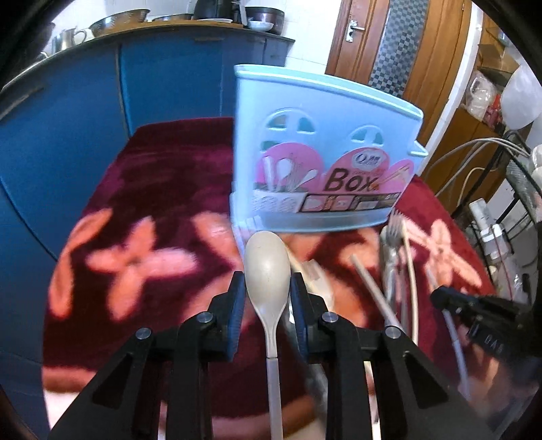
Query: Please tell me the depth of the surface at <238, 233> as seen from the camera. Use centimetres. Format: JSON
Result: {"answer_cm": 18.1}
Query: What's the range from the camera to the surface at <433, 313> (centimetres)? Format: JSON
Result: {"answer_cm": 14.7}
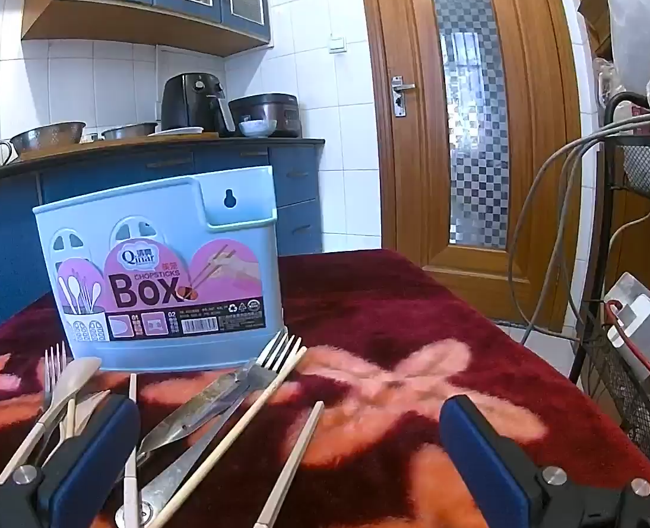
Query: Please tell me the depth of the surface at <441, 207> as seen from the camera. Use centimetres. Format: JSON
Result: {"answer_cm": 150.1}
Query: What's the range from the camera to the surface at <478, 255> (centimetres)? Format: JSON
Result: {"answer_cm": 148.3}
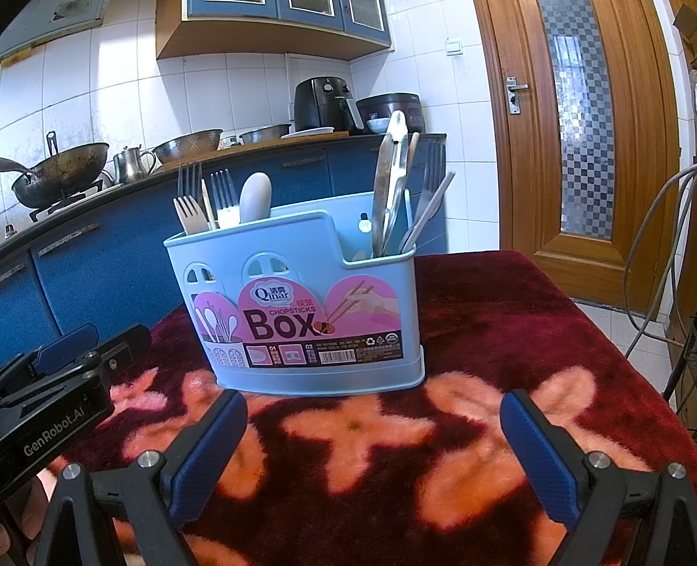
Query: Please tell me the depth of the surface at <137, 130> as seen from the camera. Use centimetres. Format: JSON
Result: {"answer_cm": 89.9}
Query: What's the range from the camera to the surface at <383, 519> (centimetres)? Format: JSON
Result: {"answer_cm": 13.0}
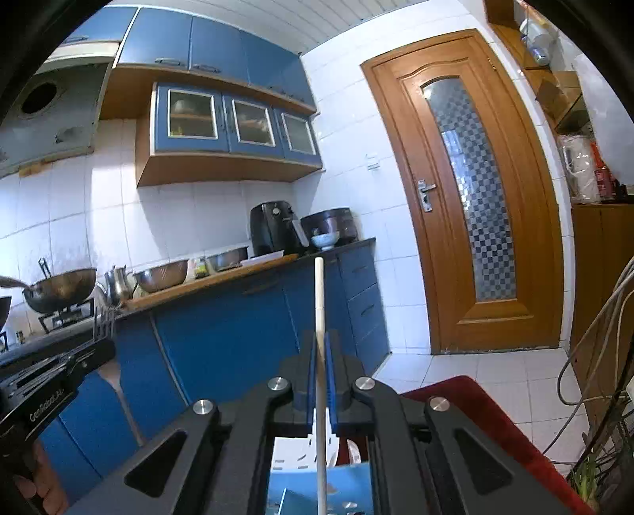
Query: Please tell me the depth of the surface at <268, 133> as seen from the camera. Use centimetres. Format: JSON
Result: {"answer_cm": 116.7}
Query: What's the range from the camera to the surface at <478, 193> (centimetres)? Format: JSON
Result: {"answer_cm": 103.8}
